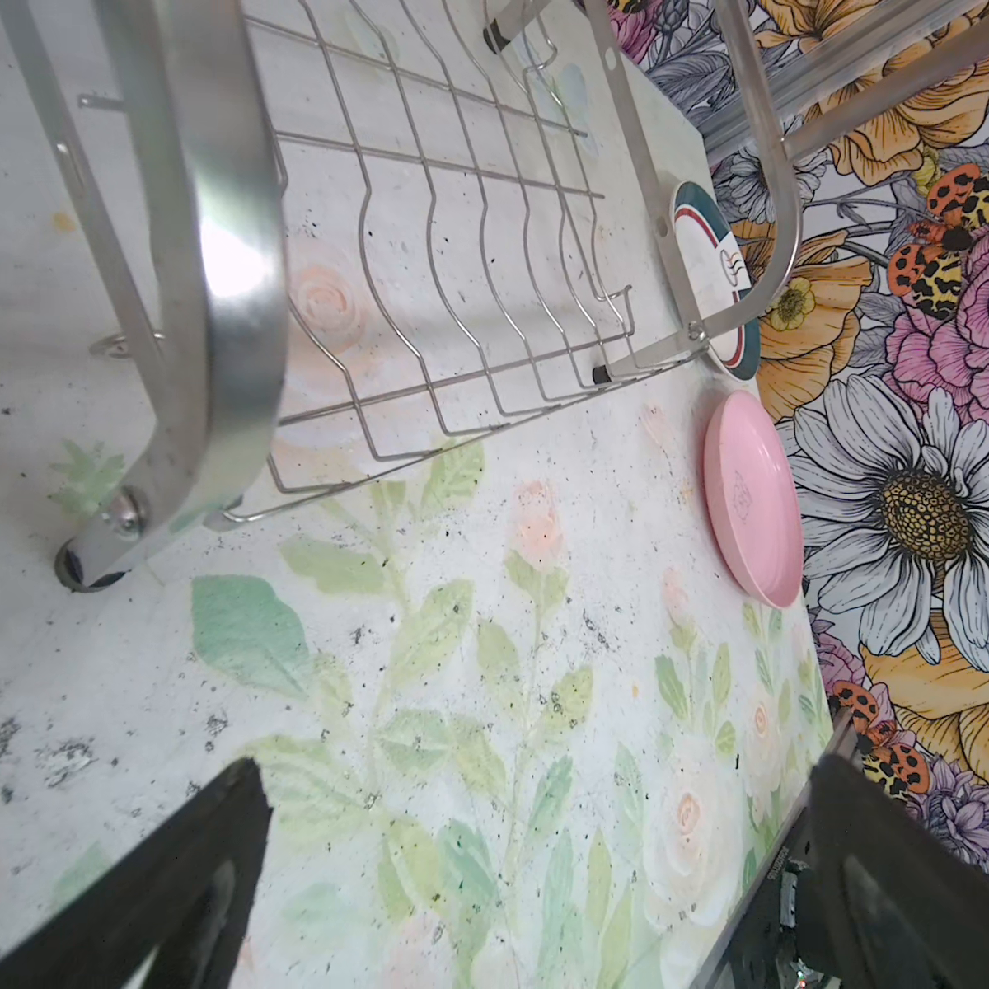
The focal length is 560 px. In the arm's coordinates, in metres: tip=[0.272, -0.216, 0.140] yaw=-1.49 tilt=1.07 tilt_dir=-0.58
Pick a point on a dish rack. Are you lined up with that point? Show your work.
Dish rack: at (349, 327)
Going straight down, the gripper lands at: (234, 728)
Gap right in the image ≈ 0.025 m
Gap up in the image ≈ 0.153 m
Image right, in the arm's axes = (cos(yaw), sin(yaw)) = (cos(-1.49), sin(-1.49)) = (0.081, -0.997)
Image up, in the arm's axes = (-sin(yaw), cos(yaw)) = (0.997, 0.081)
Move = gap right * image right + gap up * image up = 0.025 * (0.081, -0.997) + 0.153 * (0.997, 0.081) = (0.155, -0.013) m
New position = tip + move = (0.272, -0.216) + (0.155, -0.013) = (0.427, -0.229) m
Length of the move = sqrt(0.155^2 + (-0.013)^2) = 0.156 m
Lined up (within 0.02 m)? 0.156 >= 0.02, so no
